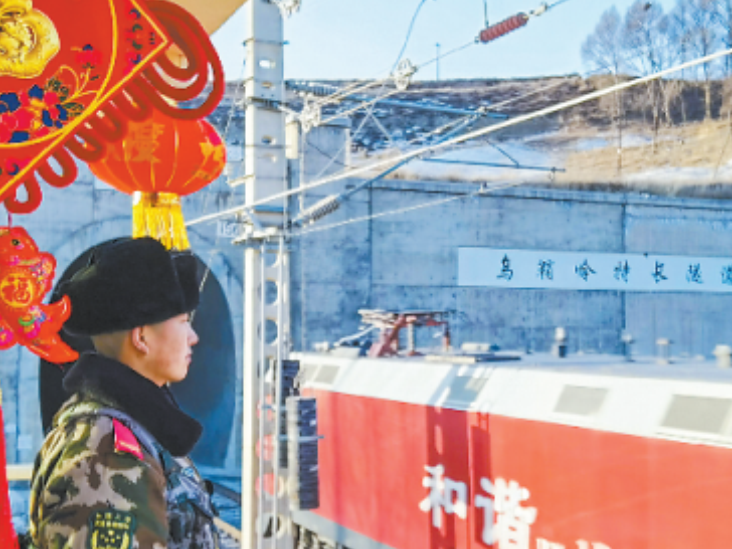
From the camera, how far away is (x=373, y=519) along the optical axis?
10.5 metres

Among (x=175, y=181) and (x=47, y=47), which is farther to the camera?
(x=175, y=181)

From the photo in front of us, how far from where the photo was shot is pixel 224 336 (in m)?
19.2

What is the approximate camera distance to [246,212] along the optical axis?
861cm

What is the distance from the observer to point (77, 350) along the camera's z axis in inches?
96.5

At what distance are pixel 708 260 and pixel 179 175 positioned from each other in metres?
18.6

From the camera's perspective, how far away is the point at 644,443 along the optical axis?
256 inches

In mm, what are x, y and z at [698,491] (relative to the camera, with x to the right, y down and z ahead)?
(2133, 1392, 5995)

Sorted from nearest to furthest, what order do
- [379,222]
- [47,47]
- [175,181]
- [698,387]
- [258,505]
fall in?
1. [47,47]
2. [175,181]
3. [698,387]
4. [258,505]
5. [379,222]

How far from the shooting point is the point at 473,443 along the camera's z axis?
8.56 metres

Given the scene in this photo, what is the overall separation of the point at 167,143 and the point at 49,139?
1379mm

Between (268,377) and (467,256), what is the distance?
999 cm

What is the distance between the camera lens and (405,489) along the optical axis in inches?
384

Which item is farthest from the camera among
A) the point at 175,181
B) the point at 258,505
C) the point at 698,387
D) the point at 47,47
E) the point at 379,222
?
the point at 379,222

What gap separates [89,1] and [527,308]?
17182mm

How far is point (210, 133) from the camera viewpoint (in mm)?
4024

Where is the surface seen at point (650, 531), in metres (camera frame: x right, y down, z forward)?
(1.94, 1.76, 6.40)

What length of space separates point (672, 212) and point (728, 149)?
34.6m

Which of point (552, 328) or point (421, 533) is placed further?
point (552, 328)

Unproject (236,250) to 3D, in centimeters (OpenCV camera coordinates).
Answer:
(-217, -40, 1701)

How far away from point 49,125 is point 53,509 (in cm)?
114

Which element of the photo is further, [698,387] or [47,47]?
[698,387]

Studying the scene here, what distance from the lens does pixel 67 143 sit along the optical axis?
260 cm
